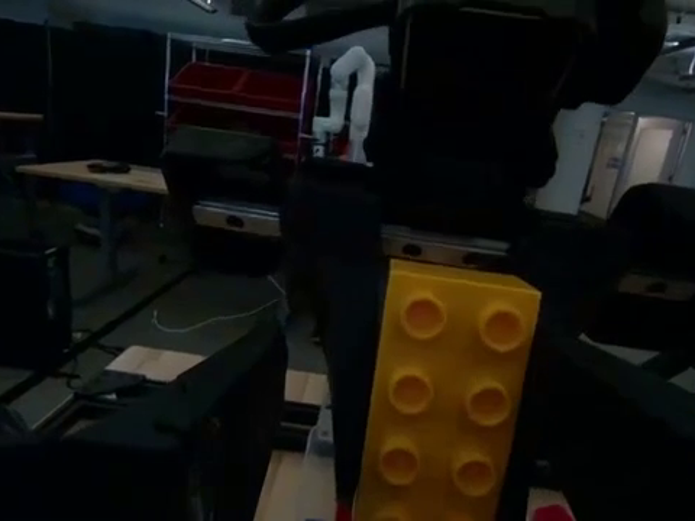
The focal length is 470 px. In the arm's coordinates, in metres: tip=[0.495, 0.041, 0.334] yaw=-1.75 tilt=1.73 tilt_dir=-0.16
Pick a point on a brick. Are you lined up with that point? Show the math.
Brick: at (451, 377)
Spot straight below the gripper: (409, 346)
Offset right in the picture ≈ 0.007 m
Offset up in the picture ≈ -0.016 m
Picture right, in the arm's axes = (cos(yaw), sin(yaw)) = (cos(-1.75), sin(-1.75)) = (-0.178, -0.984)
Picture up, in the arm's axes = (-sin(yaw), cos(yaw)) = (0.984, -0.178)
Move = offset right · picture right + offset up · picture up = 0.007 · (-0.178, -0.984) + (-0.016) · (0.984, -0.178) = (-0.017, -0.004) m
Goal = tip + move = (0.495, 0.041) + (-0.017, -0.004) = (0.478, 0.037) m
Distance to move = √((-0.017)² + (-0.004)²) = 0.017 m
Lined up (within 0.02 m)? 0.017 < 0.02, so yes
